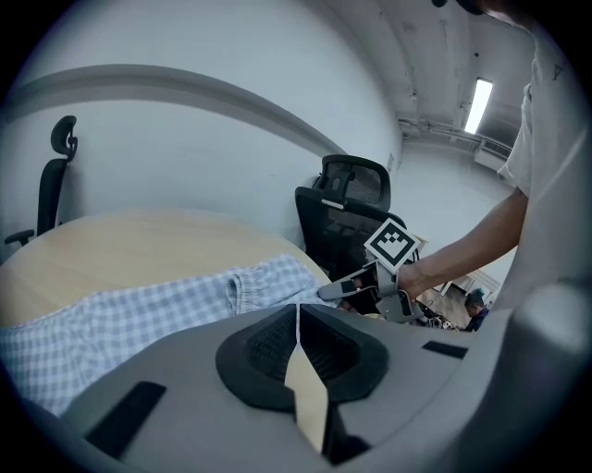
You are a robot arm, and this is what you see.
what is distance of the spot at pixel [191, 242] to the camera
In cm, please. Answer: 33.0 cm
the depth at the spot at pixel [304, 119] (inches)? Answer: 37.6 in
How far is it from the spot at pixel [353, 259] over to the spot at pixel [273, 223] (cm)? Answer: 96.1 cm
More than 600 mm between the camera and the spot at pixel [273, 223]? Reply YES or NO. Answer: YES
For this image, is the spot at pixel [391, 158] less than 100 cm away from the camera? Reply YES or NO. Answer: NO
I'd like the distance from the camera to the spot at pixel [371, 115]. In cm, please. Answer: 150.1 cm
